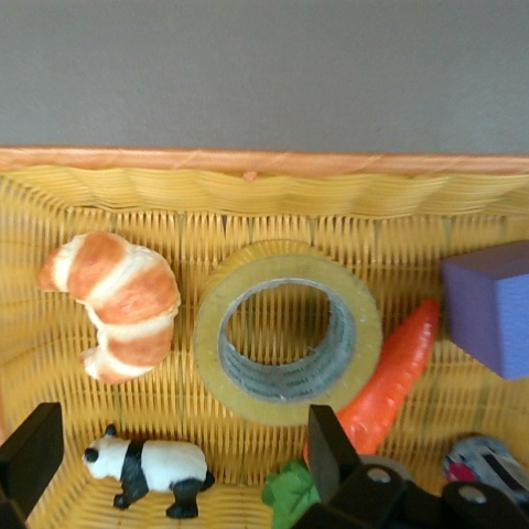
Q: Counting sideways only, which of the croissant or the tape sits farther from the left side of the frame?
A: The tape
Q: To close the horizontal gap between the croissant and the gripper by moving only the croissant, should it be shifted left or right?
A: Right
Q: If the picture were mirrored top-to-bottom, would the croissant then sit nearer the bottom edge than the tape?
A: Yes
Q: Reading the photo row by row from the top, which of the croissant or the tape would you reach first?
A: The croissant
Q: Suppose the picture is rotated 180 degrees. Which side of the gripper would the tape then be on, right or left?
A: Left
